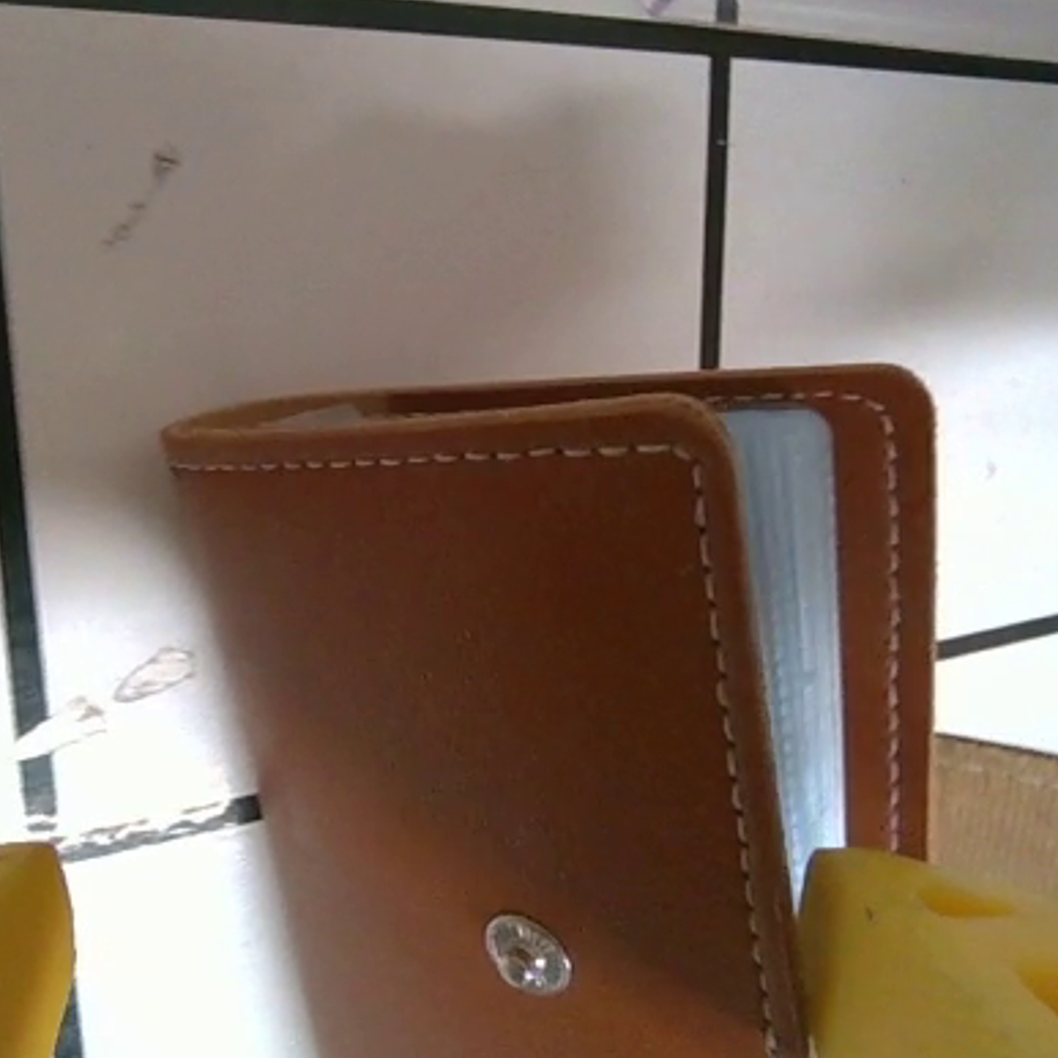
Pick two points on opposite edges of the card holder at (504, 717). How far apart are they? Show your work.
Physical size ≈ 7.7 cm
Opposite edges: (261, 783), (928, 755)
Size in the image = √((928 - 261)² + (783 - 755)²) = 668 px
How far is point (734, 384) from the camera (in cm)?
10.9
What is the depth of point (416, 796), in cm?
10.8
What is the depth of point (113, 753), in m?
0.13
